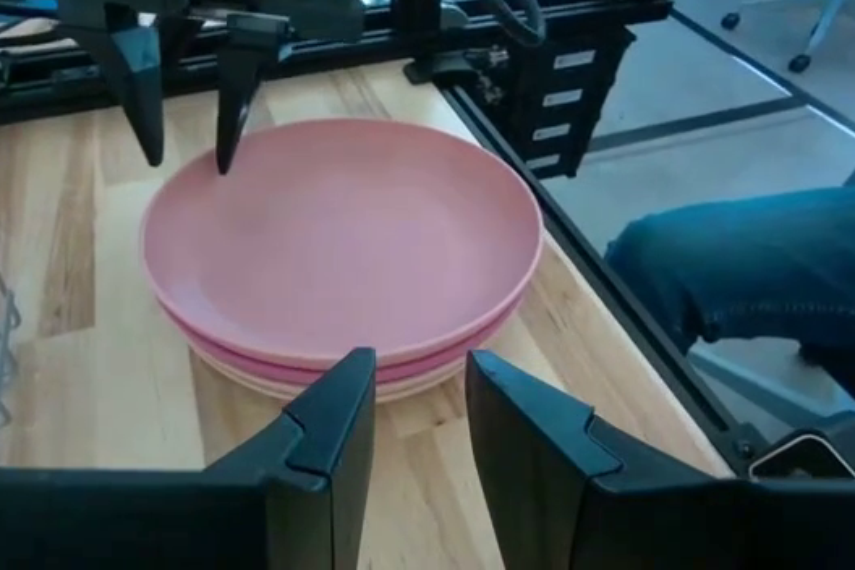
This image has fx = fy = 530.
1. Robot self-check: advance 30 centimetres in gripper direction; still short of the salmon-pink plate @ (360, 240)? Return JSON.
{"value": false}
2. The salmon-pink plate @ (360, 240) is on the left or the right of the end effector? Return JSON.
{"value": "left"}
